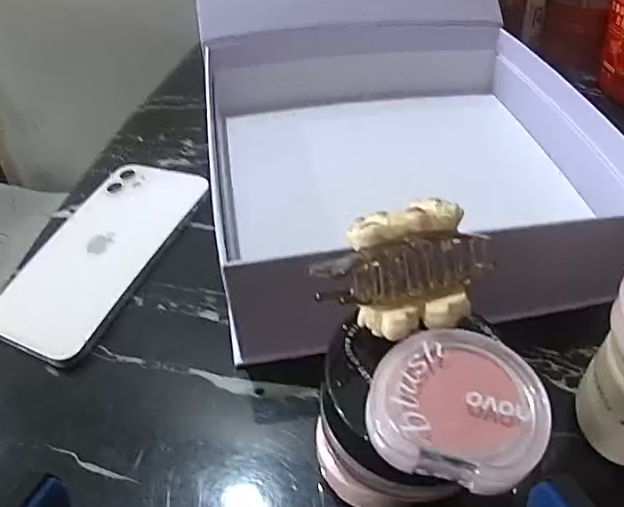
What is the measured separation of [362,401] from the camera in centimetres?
16.0

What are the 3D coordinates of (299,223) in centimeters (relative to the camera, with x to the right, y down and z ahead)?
(-0.7, -1.6, 29.8)

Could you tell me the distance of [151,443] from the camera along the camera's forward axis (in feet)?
0.68

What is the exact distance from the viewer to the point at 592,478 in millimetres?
187

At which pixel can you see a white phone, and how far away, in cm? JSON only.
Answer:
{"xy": [97, 266], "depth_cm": 27.4}

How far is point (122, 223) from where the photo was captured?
298 mm

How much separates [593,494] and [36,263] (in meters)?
0.30

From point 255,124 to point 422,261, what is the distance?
23.8 cm

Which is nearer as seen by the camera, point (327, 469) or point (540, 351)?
point (327, 469)

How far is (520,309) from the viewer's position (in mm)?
247

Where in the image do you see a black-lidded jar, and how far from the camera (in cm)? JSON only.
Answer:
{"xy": [364, 479], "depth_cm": 16.5}

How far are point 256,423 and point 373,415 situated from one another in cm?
8.3

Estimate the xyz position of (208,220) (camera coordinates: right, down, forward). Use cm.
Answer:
(-5.9, -2.0, 30.8)

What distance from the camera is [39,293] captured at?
261 mm

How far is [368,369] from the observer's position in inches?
6.64

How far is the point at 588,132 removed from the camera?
0.963 feet

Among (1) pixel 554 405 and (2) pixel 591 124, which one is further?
(2) pixel 591 124

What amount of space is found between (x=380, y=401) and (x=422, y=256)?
50mm

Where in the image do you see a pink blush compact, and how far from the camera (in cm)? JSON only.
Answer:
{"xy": [457, 410], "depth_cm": 14.9}

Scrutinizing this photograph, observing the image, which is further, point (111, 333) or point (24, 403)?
point (111, 333)
